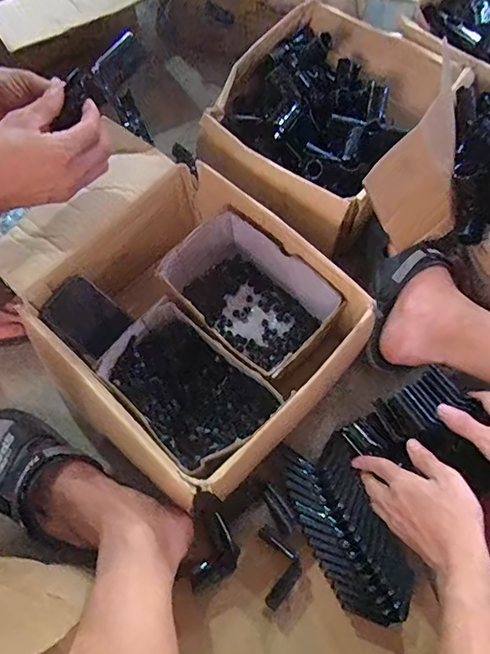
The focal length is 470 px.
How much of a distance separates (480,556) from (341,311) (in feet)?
0.947

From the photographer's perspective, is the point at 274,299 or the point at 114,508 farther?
the point at 274,299

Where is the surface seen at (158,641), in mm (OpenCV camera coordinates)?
(-72, 261, 387)

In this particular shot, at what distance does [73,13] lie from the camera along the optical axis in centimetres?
76.2

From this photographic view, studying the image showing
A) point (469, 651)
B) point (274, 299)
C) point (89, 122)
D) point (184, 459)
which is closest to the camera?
point (469, 651)

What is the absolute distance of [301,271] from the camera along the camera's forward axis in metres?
0.606

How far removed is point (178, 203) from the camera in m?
0.655

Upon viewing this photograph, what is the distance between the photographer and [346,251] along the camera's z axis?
66.0 centimetres

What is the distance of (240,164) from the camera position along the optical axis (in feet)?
2.157

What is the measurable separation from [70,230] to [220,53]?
1.733ft

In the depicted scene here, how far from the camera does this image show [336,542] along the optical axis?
53.2cm

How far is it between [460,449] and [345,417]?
0.474 ft

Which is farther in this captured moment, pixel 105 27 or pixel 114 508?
pixel 105 27

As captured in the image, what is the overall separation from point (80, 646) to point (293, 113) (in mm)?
673

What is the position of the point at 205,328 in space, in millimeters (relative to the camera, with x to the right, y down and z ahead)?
(-48, 1, 566)

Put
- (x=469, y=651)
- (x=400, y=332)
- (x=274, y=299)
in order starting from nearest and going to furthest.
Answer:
(x=469, y=651) < (x=400, y=332) < (x=274, y=299)

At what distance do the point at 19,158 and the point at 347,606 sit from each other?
573mm

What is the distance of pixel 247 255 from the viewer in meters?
0.692

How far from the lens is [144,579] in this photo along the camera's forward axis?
42.8 centimetres

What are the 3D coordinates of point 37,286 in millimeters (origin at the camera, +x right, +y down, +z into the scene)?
(-247, -49, 556)

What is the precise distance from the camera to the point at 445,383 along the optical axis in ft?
1.797

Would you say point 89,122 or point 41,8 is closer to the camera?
point 89,122

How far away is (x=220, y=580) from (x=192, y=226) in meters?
0.465
